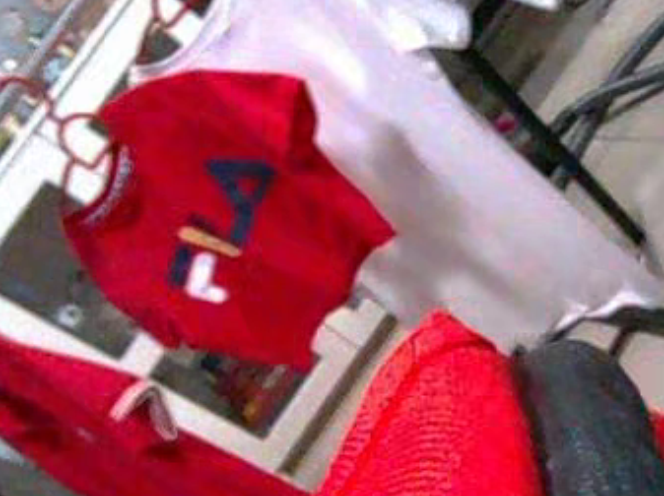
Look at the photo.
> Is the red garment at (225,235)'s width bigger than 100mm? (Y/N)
Y
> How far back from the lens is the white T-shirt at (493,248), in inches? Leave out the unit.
43
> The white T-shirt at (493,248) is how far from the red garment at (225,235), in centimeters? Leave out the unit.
36
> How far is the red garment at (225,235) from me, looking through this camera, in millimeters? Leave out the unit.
926
